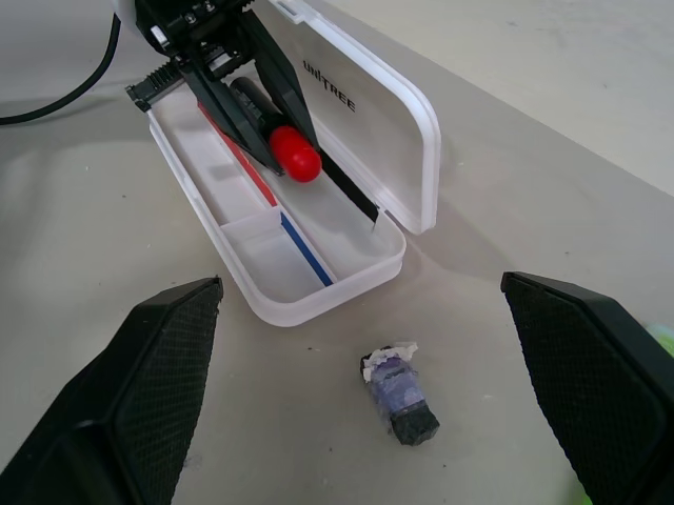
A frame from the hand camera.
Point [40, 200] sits 254 millimeters from the camera.
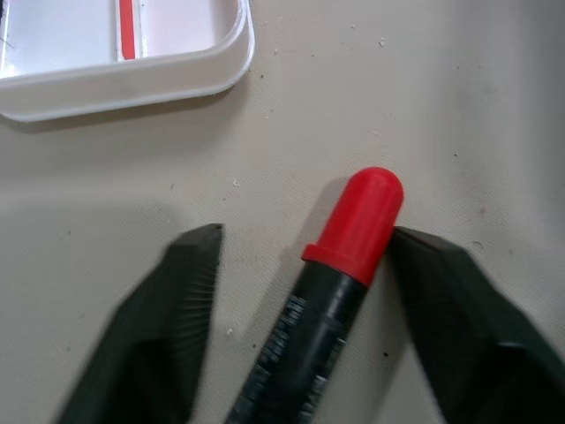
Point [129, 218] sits 108 millimeters from the camera.
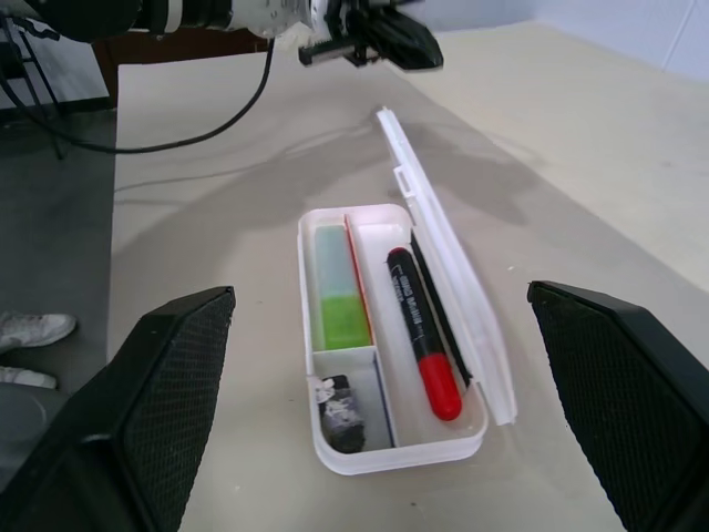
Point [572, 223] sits 370 millimeters from the camera.
